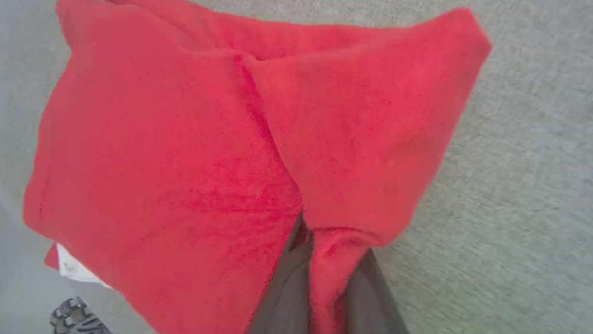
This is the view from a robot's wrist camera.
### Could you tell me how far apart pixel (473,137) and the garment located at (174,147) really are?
13.2cm

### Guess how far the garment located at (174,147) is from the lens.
14.3cm

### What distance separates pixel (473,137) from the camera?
11.2cm

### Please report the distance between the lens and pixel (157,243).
14.7cm

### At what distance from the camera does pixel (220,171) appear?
13.5cm

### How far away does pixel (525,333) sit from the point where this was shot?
9.5cm

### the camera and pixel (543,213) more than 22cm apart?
nope

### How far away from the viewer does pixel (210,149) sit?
13.6cm

